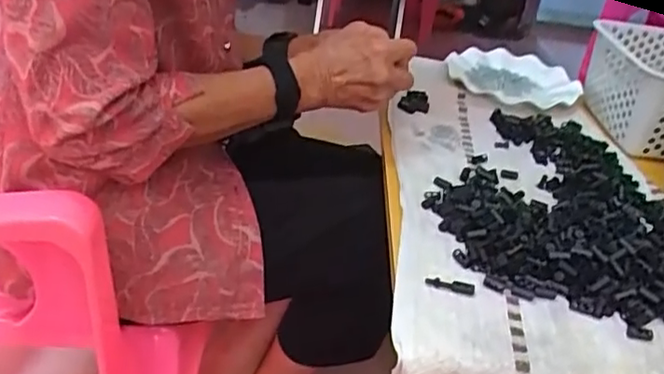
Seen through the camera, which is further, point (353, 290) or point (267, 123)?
point (353, 290)

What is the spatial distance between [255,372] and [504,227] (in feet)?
1.34

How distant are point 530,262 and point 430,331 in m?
0.13

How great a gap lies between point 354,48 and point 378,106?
2.58 inches

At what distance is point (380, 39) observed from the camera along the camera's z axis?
0.67 metres

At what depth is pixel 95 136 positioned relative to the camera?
552mm

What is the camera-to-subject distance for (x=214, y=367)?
881 mm

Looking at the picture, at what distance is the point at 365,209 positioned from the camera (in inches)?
28.04

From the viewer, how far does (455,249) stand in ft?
1.87

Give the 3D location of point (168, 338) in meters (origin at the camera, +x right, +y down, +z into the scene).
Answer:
(-0.182, 0.168, 0.720)

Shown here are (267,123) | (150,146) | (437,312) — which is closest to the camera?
(437,312)

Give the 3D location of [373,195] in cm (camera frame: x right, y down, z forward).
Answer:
(4.7, 0.9, 72.3)

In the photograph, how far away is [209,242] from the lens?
66.1 centimetres

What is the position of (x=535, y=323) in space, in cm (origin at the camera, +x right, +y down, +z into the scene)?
(16.2, 10.8, 51.3)

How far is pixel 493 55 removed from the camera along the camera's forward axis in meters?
1.01

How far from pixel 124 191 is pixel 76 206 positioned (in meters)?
0.06

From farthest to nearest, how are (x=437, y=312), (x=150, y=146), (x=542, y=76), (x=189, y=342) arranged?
(x=542, y=76), (x=189, y=342), (x=150, y=146), (x=437, y=312)

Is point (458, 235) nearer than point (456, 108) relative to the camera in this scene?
Yes

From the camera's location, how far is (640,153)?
79.9 cm

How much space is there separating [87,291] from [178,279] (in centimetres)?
8.6

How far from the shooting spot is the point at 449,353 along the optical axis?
1.547 feet

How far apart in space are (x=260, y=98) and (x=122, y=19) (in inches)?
6.11

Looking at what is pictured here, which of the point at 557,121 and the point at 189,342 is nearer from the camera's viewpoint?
the point at 189,342
